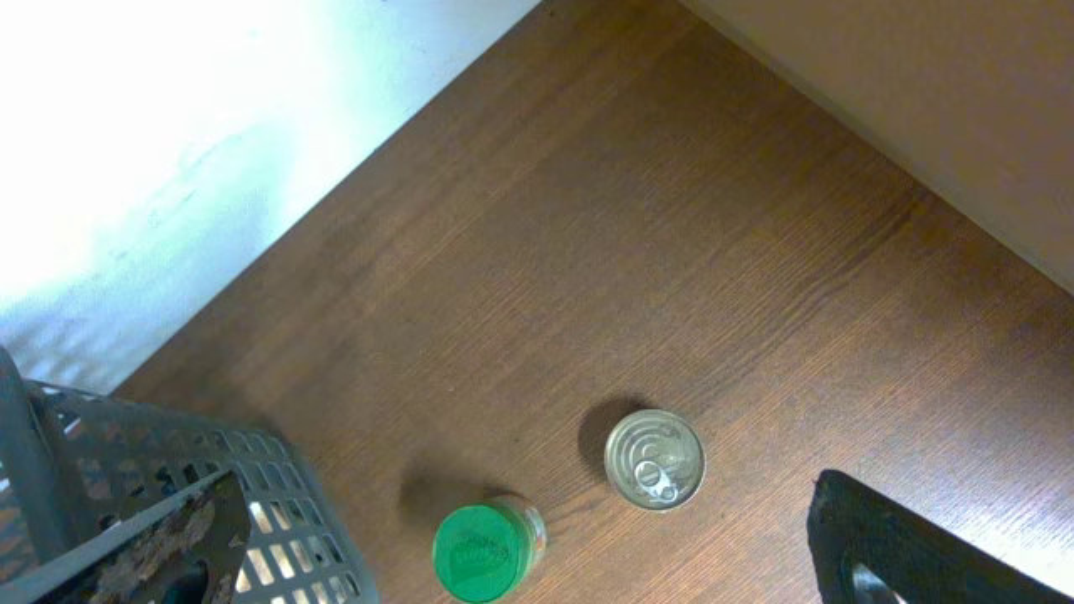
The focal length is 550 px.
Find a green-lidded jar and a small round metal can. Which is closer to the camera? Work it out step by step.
Green-lidded jar: at (490, 544), depth ≈ 37.9 cm
Small round metal can: at (655, 453), depth ≈ 41.7 cm
Compare the depths: 37.9 < 41.7
Answer: green-lidded jar
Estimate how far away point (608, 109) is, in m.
0.533
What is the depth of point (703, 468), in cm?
40.6
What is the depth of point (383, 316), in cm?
53.8
